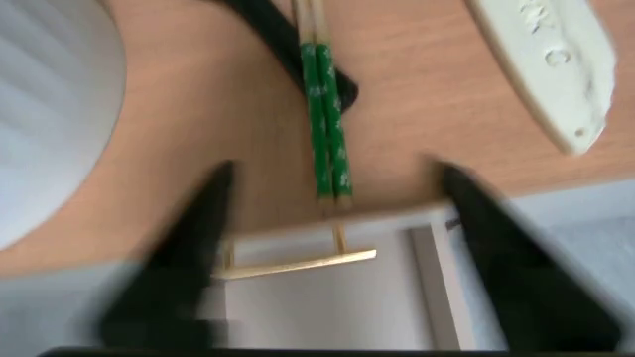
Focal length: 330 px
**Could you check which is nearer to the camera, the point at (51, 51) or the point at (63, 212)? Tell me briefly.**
The point at (51, 51), by the look of it.

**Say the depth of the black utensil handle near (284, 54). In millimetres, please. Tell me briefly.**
155 millimetres, roughly.

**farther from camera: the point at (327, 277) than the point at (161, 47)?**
yep

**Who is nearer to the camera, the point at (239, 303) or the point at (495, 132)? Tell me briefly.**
Going with the point at (495, 132).

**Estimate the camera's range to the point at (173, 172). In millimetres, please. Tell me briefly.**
157 millimetres.

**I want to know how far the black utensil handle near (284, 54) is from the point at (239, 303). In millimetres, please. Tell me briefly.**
~474 millimetres

